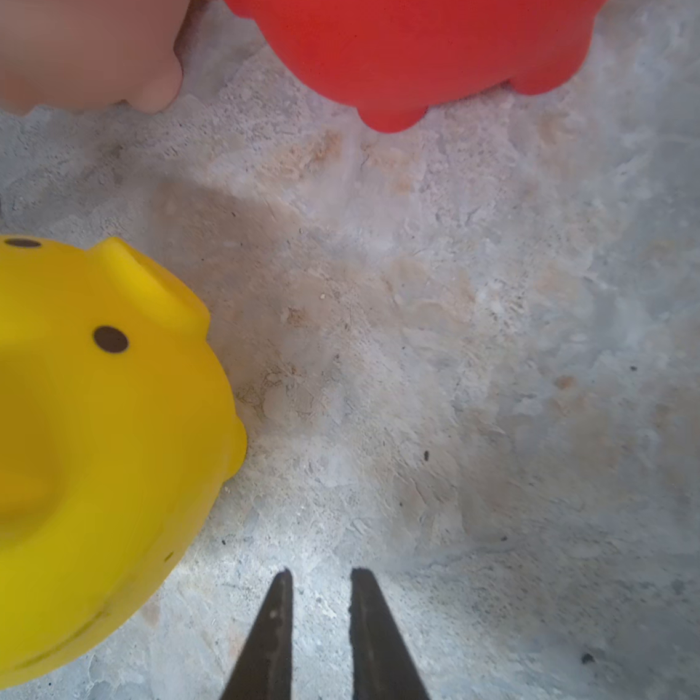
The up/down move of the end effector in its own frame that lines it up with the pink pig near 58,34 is 11.5 centimeters up.
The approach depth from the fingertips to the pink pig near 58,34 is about 10.6 centimeters.
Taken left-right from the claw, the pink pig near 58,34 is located 9.0 centimeters to the left.
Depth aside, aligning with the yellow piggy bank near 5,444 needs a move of 6.1 centimeters to the left and 3.8 centimeters up.
